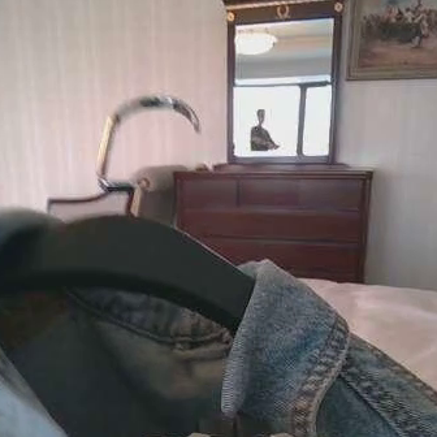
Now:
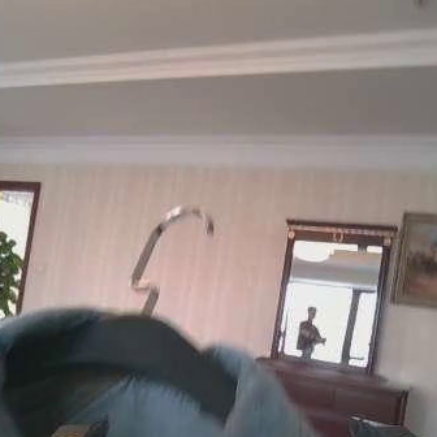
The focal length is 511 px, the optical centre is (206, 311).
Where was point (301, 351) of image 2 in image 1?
[256, 153]
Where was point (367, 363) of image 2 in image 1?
[328, 151]
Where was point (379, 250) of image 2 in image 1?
[328, 23]
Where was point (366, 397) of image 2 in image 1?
[330, 185]
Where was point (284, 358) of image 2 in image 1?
[240, 161]
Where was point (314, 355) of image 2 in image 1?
[269, 154]
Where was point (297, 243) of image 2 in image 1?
[238, 31]
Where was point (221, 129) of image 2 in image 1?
out of view
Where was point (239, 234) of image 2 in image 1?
[172, 27]
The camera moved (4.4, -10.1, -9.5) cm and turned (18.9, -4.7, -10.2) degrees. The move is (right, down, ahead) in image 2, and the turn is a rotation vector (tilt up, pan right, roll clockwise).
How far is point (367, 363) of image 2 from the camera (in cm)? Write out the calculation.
Same point in image 1: (328, 151)
Lens distortion: small
Without the rotation = (328, 151) rotated by (-18.9, 4.7, 10.2) degrees = (379, 349)
Parallax in y = 349 - 363 = -14 px
Pixels from centre = 349 - 311 = 38 px
Depth = (focal length * move down - pixels from centre * move ahead) / parallax = (511 * (-10.1) - 38 * (-9.5)) / (-14) = (-5161.1 - (-361)) / (-14) = -4800.1 / (-14) = 342.9 cm
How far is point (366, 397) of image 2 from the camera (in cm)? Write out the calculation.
Same point in image 1: (330, 185)
Lens distortion: small
Without the rotation = (330, 185) rotated by (-18.9, 4.7, 10.2) degrees = (378, 382)
Parallax in y = 382 - 397 = -15 px
Pixels from centre = 382 - 311 = 71 px
Depth = (focal length * move down - pixels from centre * move ahead) / parallax = (511 * (-10.1) - 71 * (-9.5)) / (-15) = (-5161.1 - (-674.5)) / (-15) = -4486.6 / (-15) = 299.1 cm
